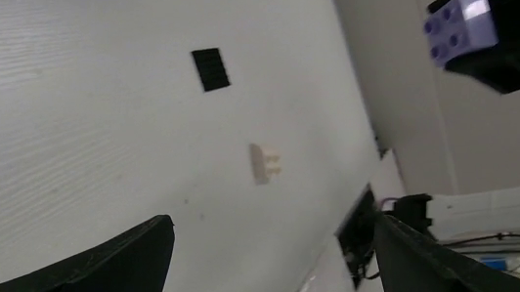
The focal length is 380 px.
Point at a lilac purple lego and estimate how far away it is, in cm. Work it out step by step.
Position in the image: (461, 29)
Endpoints: (448, 2), (469, 52)
Span in pixels = sqrt((469 - 448)^2 + (52 - 2)^2) = 54 px
Physical span ≈ 3.2 cm
Distance = focal length * physical span / span in pixels = 380 * 3.2 / 54 = 22.5 cm
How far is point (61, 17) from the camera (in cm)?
31.6
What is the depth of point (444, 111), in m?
0.874
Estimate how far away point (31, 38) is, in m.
0.295
